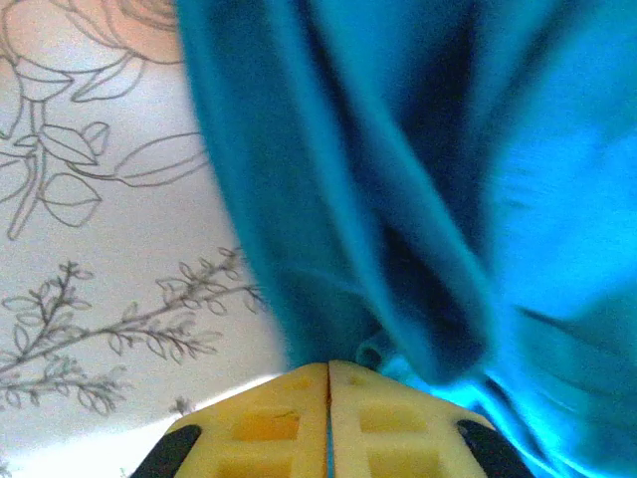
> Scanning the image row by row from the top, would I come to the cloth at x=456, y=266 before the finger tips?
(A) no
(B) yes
B
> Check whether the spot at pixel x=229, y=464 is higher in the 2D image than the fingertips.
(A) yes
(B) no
B
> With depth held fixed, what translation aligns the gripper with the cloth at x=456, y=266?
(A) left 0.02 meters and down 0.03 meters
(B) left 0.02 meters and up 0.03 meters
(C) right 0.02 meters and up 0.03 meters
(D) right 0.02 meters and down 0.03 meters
C
